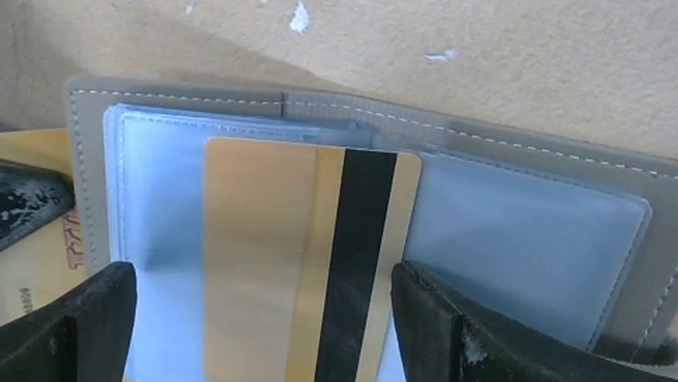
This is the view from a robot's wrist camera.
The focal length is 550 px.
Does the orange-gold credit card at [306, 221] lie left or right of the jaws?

right

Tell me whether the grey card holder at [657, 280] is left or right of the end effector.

right

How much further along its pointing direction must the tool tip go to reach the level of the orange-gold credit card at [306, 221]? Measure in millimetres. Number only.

8

